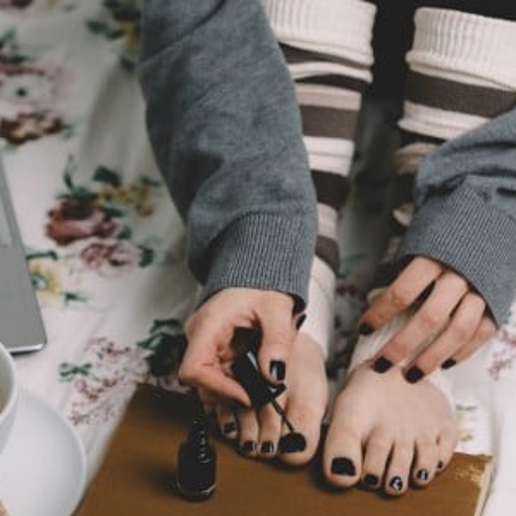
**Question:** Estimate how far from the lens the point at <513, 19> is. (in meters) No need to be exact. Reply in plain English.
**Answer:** I'd estimate 1.5 meters.

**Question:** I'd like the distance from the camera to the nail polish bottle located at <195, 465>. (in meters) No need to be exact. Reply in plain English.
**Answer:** The nail polish bottle located at <195, 465> sits about 1.3 meters away.

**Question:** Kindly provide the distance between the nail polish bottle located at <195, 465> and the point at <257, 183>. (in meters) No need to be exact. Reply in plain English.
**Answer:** Best guess: 0.2 meters.

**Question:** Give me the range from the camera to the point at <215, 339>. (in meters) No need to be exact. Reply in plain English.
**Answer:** That's 1.4 meters.

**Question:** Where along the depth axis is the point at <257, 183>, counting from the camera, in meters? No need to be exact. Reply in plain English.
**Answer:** Maybe 1.4 meters.

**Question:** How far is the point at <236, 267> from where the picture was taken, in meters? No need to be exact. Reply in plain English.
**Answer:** Roughly 1.4 meters from the viewpoint.

